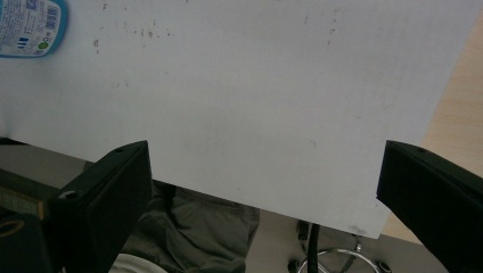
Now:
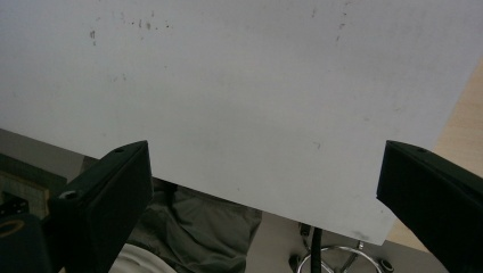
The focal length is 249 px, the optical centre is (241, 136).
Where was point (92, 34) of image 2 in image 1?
[96, 43]
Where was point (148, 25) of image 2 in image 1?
[150, 33]
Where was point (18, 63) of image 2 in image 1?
[21, 71]
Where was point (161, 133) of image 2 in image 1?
[162, 137]
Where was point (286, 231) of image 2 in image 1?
[284, 236]
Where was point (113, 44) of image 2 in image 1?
[115, 52]
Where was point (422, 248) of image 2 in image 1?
[416, 242]
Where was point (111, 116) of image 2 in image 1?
[113, 121]
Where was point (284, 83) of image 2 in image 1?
[280, 85]
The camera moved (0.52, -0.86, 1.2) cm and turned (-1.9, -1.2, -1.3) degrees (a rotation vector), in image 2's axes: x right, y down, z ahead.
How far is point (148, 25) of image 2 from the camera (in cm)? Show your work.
Same point in image 1: (150, 33)
Lens distortion: small
Corrected for the turn = (150, 33) rotated by (1.9, 1.2, 1.3) degrees = (157, 22)
Disparity in x = 157 - 148 = 9 px, too small to triangulate
Depth by eye ≈ 26.5 cm
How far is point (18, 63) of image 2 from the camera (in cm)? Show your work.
Same point in image 1: (21, 71)
Lens distortion: small
Corrected for the turn = (21, 71) rotated by (1.9, 1.2, 1.3) degrees = (30, 58)
Disparity in x = 30 - 18 = 12 px
Pixels from centre = 30 - 241 = -211 px
Depth = (focal length × move right - pixels from centre × move ahead) / disparity = (249 × 0.52 - (-211) × 1.2) / 12 = (129.48 - (-253.2)) / 12 = 382.68 / 12 = 31.9 cm
